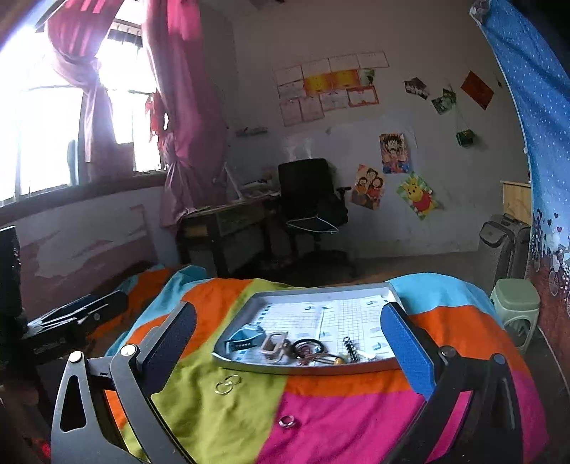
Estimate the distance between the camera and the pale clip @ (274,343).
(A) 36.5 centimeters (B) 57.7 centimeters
A
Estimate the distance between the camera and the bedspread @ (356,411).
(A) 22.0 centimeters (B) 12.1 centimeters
A
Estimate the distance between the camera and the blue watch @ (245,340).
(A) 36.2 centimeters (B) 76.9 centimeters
A
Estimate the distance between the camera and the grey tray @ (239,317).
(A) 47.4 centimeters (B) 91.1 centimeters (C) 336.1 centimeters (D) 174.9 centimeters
A
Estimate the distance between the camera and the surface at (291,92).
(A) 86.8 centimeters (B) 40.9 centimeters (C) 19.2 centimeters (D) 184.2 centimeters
D
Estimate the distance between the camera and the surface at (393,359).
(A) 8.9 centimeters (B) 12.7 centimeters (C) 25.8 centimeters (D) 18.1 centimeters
C
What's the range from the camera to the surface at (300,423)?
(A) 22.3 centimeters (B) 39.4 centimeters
A
